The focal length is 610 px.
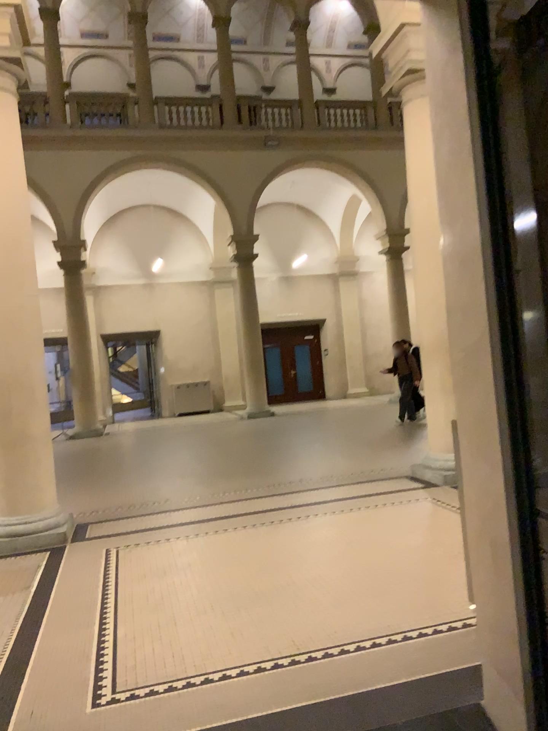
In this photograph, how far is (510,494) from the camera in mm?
1588

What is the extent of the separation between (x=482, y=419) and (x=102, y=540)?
3662 millimetres

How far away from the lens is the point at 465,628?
285 cm

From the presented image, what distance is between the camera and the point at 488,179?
1.48 m

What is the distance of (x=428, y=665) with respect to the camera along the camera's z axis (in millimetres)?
2586

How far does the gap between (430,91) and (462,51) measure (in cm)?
53

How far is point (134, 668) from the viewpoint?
2.77m

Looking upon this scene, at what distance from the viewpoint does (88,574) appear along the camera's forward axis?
4102 millimetres

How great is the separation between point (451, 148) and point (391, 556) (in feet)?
9.00

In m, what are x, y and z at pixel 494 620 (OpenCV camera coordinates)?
(0.87, 1.03, 2.38)

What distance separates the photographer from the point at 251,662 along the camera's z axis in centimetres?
272

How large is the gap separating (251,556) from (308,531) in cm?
68

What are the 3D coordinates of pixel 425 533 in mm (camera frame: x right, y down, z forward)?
(1090, 1261, 4344)

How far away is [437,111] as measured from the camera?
7.08 feet

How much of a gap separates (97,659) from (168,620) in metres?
0.46

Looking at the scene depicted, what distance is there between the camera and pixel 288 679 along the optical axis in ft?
8.41

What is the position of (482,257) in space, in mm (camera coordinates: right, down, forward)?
(542, -260, 1572)

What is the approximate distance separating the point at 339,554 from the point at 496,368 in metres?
2.86
